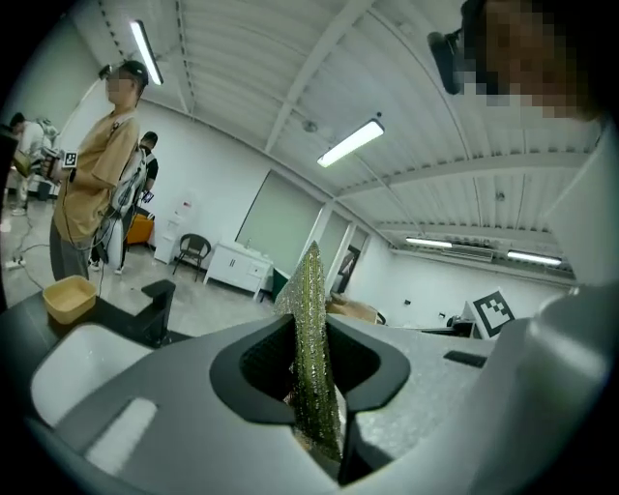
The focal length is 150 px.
### So is the point at [191, 317] further from the camera than 0.6 m, would you say? Reply YES or NO.
YES

### Let me know the depth of the point at [435, 257]. [meters]
3.44 m

### how much further is the point at [433, 318] than the point at [419, 211] from the cam
[meters]
0.46 m

### Does the point at [367, 210] appear deeper in the image than the point at [174, 207]? Reply YES or NO.
YES

### The point at [367, 210] to the point at [191, 317], how far? [meters]
4.25 m

### From where this photo was taken, how far away is the point at [240, 160]? [meters]
2.70 m

